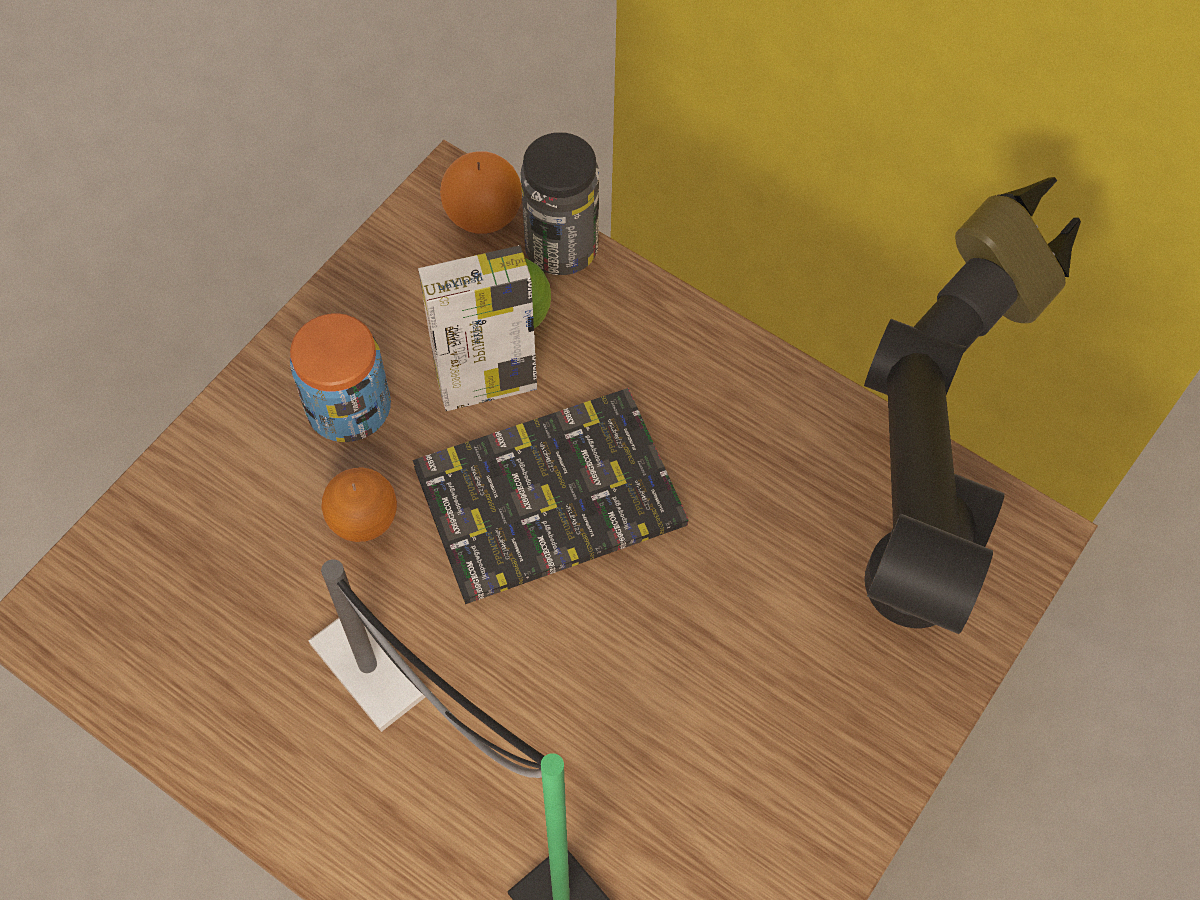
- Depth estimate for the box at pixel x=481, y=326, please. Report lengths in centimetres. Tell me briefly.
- The distance between the lens and the box at pixel x=481, y=326 is 136 centimetres.
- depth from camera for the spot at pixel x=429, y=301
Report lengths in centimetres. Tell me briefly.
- The estimated depth of the spot at pixel x=429, y=301 from the camera is 130 centimetres.
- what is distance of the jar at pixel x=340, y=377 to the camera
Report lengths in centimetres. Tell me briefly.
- The camera is separated from the jar at pixel x=340, y=377 by 136 centimetres.
